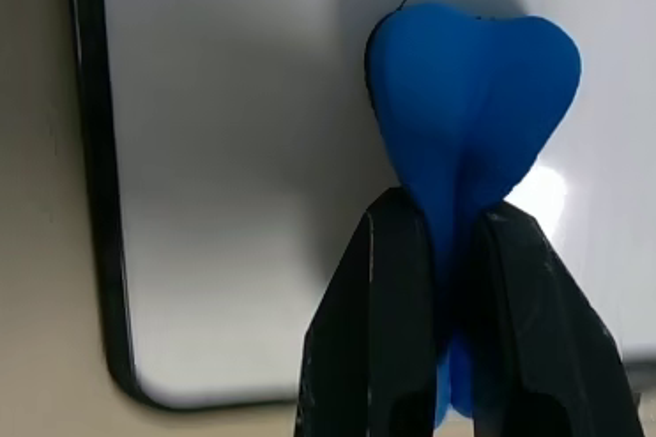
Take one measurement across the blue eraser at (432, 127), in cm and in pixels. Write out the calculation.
Real size ≈ 2.8 cm
Endpoints: (369, 90), (518, 179)
Size in pixels = sqrt((518 - 369)^2 + (179 - 90)^2) = 174 px
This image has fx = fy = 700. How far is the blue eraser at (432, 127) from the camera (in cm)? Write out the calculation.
Distance = focal length * real size / size in pixels = 700 * 2.8 / 174 = 11.3 cm
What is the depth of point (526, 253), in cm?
9.9
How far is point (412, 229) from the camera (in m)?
0.105
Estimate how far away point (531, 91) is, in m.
0.112
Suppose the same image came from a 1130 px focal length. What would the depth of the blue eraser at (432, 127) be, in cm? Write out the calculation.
Distance = focal length * real size / size in pixels = 1130 * 2.8 / 174 = 18.2 cm
